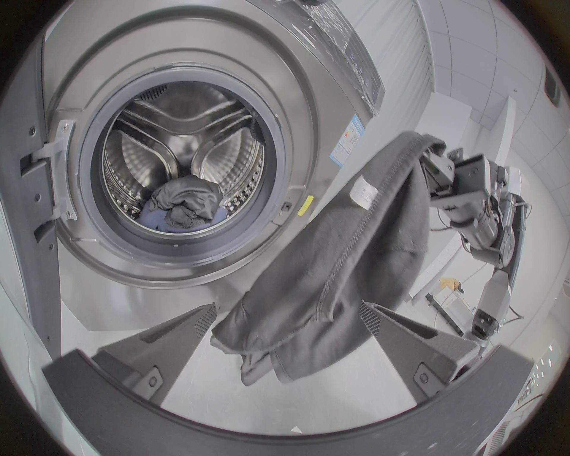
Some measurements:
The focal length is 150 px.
Operator: Tell me which of the spot at pixel (155, 167) and the spot at pixel (286, 108) is more distant from the lens.
Robot: The spot at pixel (155, 167)
Operator: What's the distance from my viewpoint to the drum at (184, 202)?
Robot: Approx. 323 millimetres
Operator: quick q: the spot at pixel (171, 175) under 180 millimetres from the cam?
Robot: No
